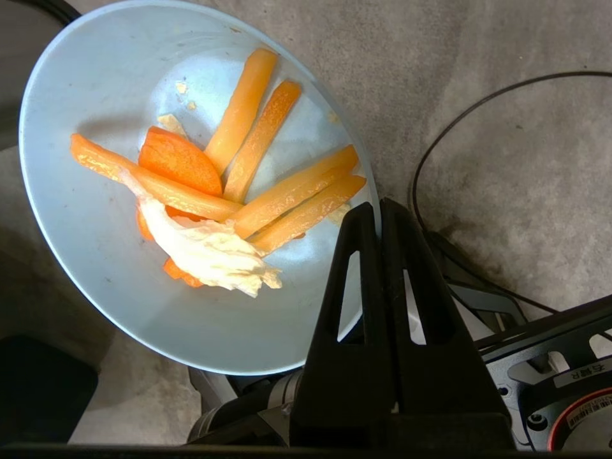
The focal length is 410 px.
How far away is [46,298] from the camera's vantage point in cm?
98.7

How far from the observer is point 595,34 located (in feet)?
1.81

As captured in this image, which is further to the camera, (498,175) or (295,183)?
(498,175)

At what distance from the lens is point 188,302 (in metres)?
0.17

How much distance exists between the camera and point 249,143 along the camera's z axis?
0.483 feet

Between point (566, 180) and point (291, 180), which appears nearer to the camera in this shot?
point (291, 180)

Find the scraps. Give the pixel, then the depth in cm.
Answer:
(240, 184), 15.3 cm

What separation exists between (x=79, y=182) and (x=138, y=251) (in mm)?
32

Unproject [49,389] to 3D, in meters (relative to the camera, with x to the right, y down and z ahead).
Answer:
(-0.574, 0.360, 0.970)

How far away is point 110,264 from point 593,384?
25.3cm

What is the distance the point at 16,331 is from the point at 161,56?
3.838 ft

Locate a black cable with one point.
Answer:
(572, 74)

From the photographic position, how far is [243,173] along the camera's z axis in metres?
0.15

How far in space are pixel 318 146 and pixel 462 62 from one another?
21.88 inches

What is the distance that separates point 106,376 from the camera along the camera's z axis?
108.8 cm

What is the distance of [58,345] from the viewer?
1062mm

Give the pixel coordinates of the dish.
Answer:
[126,287]

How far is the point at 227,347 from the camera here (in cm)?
15.6

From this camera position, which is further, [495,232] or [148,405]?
[148,405]

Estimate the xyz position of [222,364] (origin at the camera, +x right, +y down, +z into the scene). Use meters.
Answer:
(-0.030, 0.049, 0.152)
